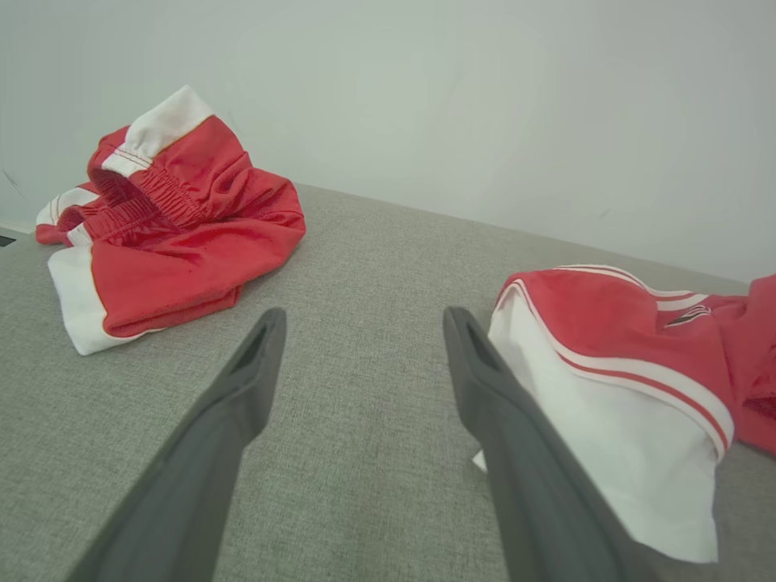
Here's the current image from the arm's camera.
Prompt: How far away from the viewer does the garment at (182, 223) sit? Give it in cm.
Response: 24.9

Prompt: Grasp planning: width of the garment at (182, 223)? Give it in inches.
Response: 5.9

